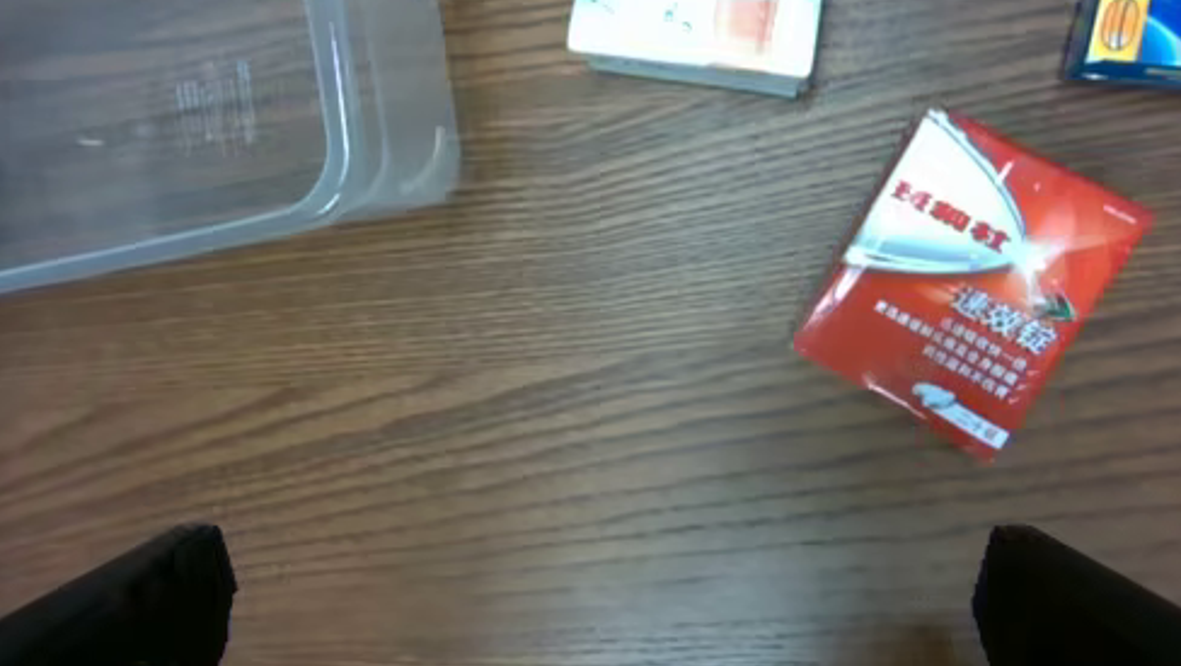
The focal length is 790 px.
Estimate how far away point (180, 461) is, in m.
0.36
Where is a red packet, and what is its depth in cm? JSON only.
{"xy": [995, 243], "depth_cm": 23.4}
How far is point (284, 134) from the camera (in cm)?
33.1
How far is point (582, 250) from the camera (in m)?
0.30
